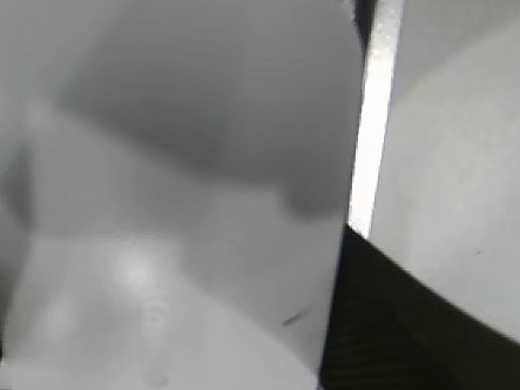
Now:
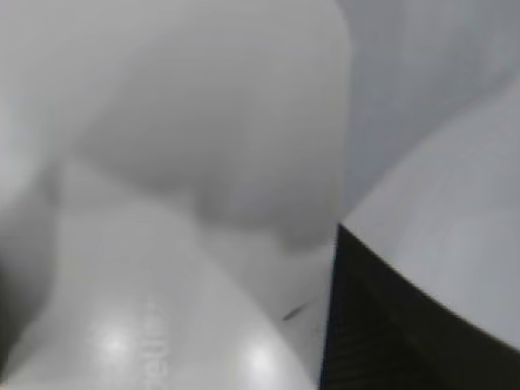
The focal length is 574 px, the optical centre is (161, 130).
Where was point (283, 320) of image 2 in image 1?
moved
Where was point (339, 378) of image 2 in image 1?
on the gripper
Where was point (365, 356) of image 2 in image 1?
on the gripper
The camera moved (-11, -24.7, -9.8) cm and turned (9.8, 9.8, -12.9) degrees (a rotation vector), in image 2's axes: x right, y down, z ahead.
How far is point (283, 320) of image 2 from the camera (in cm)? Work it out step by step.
Match in image 1: it moved, so can't triangulate
Estimated depth ≈ 10.3 cm
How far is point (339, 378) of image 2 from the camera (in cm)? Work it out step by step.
Match in image 1: it moves with the camera, so can't triangulate
Estimated depth ≈ 9.8 cm
